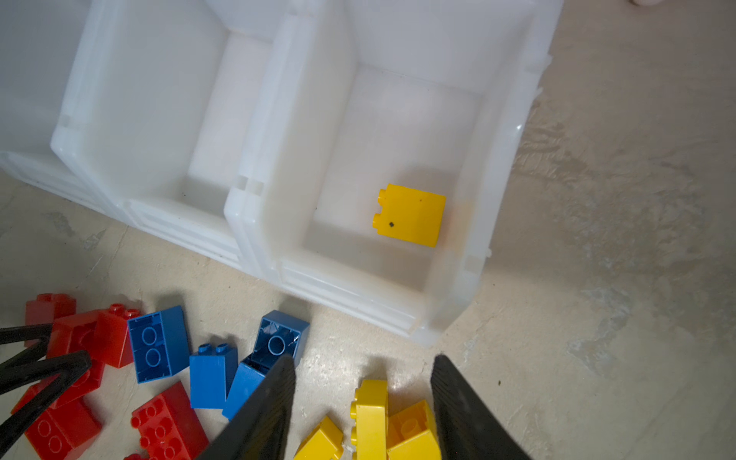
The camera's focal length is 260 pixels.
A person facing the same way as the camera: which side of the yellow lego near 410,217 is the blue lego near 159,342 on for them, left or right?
Left
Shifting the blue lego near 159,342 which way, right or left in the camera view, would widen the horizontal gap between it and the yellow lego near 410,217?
Left
